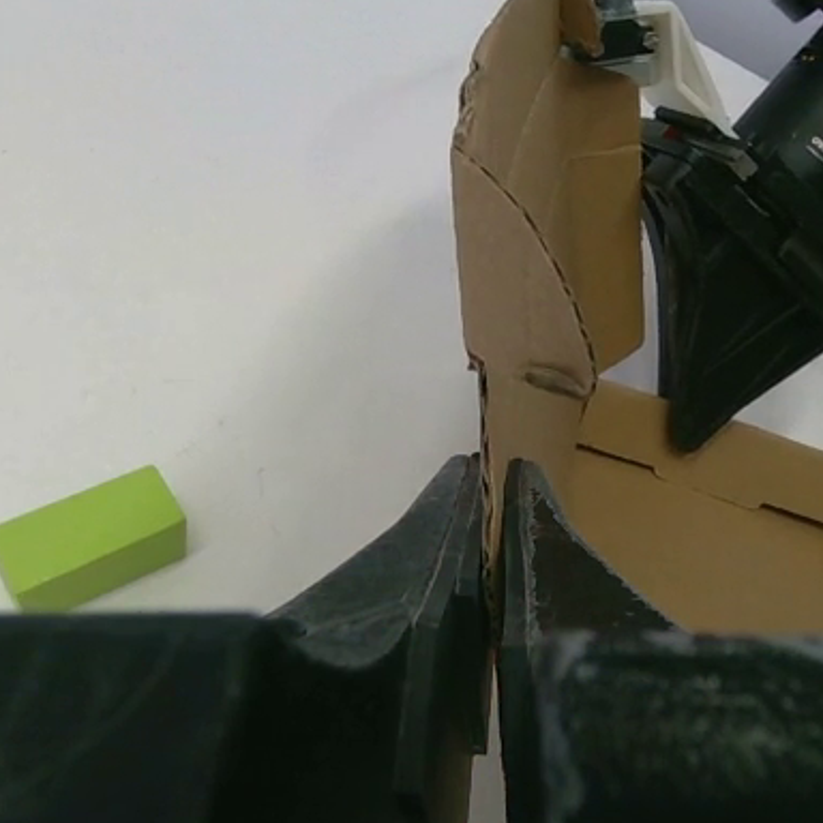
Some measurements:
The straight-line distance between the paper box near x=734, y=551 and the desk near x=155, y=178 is 31 centimetres.
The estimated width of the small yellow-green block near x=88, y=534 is 3 centimetres.
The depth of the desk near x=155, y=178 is 40 centimetres.
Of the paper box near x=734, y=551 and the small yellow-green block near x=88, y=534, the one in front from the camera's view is the small yellow-green block.
